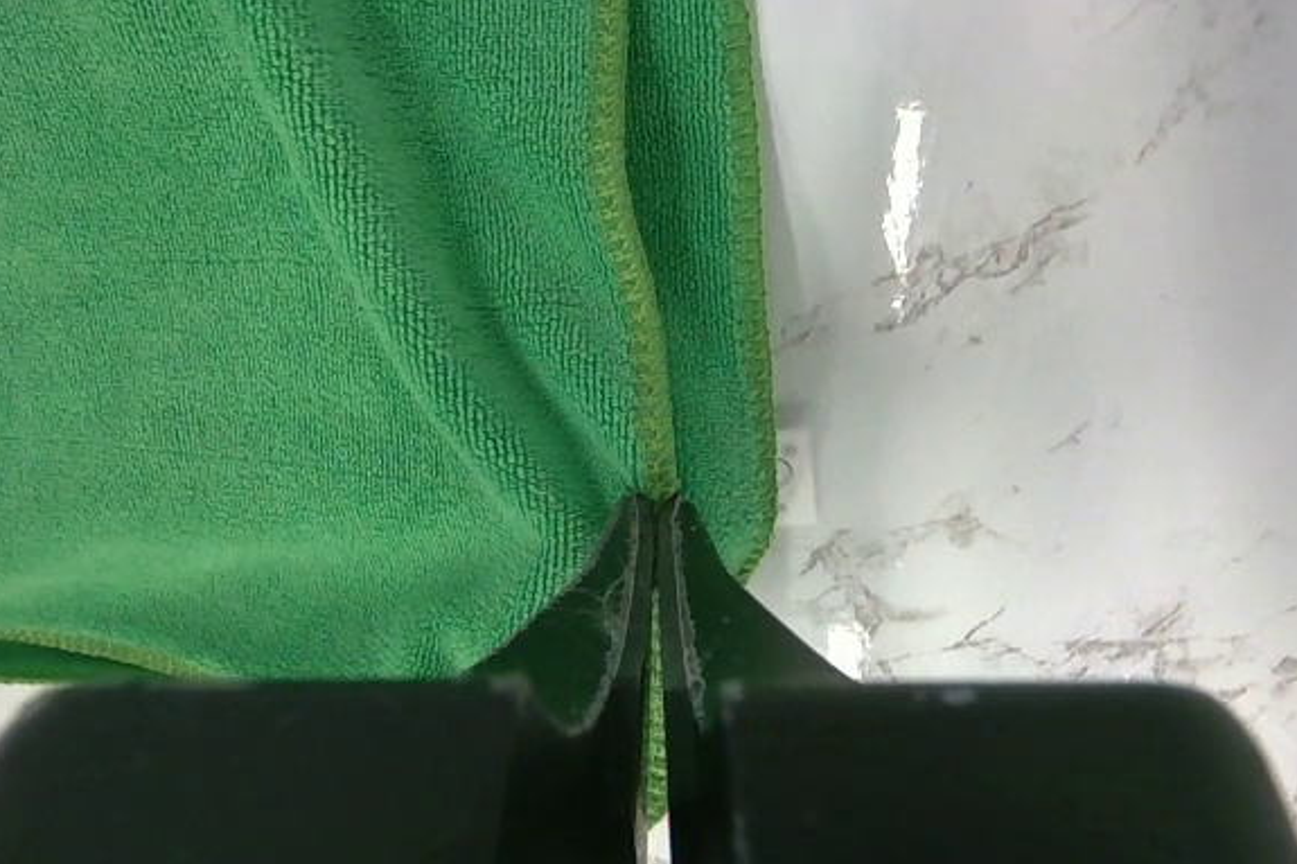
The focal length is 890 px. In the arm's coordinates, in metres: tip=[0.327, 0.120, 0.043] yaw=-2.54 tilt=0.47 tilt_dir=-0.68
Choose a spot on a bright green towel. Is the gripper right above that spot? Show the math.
Bright green towel: pixel (359, 260)
Going straight down, the gripper lands at: (669, 474)
Error right in the image ≈ -0.049 m
Error up in the image ≈ 0.042 m
Image right, in the arm's axes = (cos(yaw), sin(yaw)) = (cos(-2.54), sin(-2.54)) = (-0.824, -0.566)
Image up, in the arm's axes = (-sin(yaw), cos(yaw)) = (0.566, -0.824)
Move = error right × image right + error up × image up = -0.049 × (-0.824, -0.566) + 0.042 × (0.566, -0.824) = (0.064, -0.007) m
Goal = tip + move = (0.327, 0.120) + (0.064, -0.007) = (0.391, 0.113) m
Distance to move = √(0.064² + (-0.007)²) = 0.064 m
Lined up (within 0.02 m)? 0.064 ≥ 0.02, so no
